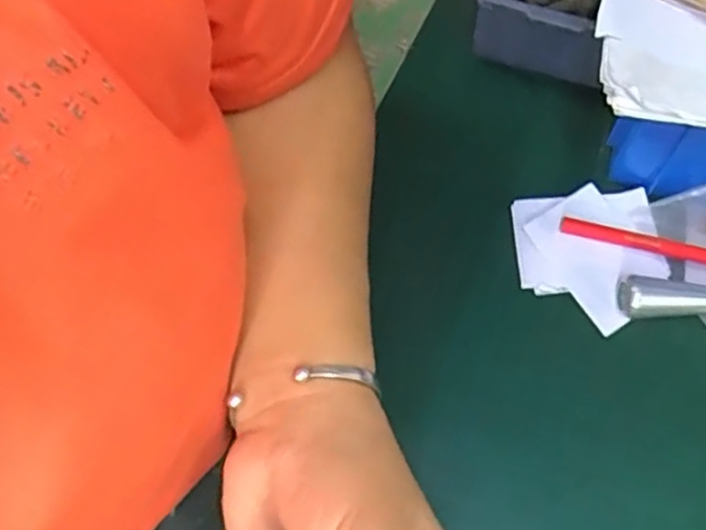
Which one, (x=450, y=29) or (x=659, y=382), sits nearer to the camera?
(x=659, y=382)

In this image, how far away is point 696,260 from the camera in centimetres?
35.0

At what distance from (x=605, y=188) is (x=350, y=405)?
21.4 centimetres

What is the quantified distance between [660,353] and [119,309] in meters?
0.264

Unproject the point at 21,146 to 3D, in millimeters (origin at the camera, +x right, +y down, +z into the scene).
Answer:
(-73, -27, 162)

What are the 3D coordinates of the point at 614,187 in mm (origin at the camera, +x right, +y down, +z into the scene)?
(151, -45, 372)

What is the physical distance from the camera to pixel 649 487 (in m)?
0.310

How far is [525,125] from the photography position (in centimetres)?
41.5

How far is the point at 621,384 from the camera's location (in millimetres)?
331

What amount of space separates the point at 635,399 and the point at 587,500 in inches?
2.22

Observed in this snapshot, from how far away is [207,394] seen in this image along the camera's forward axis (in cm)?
25.9

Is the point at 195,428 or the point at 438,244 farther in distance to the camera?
the point at 438,244

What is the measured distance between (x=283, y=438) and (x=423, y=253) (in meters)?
0.168

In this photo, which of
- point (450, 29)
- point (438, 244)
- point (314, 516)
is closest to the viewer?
point (314, 516)

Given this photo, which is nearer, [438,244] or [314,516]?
[314,516]

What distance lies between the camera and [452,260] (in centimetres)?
37.3

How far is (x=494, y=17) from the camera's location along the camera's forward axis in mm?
386

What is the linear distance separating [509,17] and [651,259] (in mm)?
160

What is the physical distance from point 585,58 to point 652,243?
116mm

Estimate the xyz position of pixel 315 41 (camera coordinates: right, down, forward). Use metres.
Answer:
(-0.014, -0.089, 0.272)

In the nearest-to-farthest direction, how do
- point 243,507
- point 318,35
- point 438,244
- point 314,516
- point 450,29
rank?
point 314,516, point 243,507, point 318,35, point 438,244, point 450,29

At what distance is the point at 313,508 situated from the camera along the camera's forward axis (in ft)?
0.725

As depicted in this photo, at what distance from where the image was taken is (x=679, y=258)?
0.352 metres
